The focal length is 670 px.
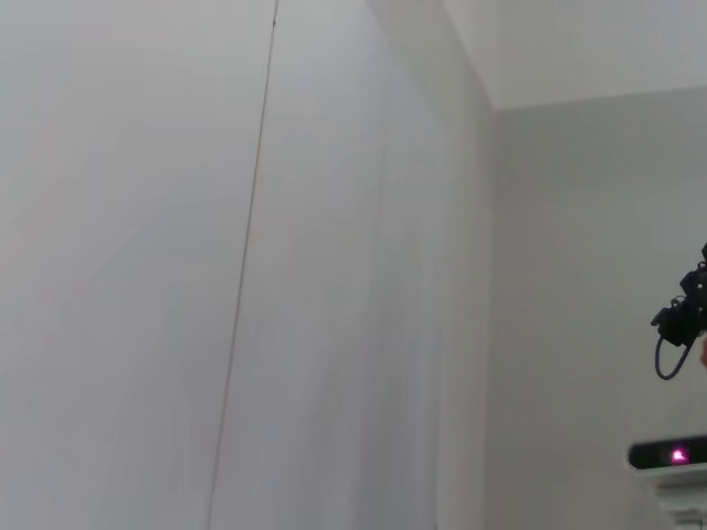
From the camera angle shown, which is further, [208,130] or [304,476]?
[304,476]

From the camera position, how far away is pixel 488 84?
186.1 centimetres

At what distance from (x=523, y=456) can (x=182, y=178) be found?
1.238m

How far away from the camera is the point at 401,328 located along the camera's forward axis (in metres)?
1.175

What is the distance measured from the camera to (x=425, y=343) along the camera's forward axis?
4.236 ft

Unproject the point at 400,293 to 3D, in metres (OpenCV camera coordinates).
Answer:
(0.095, 0.044, 1.178)

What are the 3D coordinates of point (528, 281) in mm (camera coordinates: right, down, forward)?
(471, 33, 1747)

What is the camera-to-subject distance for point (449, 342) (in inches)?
56.28

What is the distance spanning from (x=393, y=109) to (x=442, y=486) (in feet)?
2.417

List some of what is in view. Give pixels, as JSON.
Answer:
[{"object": "pink light", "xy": [674, 455]}]

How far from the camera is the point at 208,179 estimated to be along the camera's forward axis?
2.270 ft

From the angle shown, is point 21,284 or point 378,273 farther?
point 378,273

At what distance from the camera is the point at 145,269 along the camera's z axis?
1.979 ft

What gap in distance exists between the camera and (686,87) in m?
1.771

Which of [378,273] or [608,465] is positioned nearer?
[378,273]

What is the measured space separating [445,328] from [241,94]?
806 mm

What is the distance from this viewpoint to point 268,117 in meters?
0.806

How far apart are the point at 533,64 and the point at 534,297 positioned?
710 millimetres
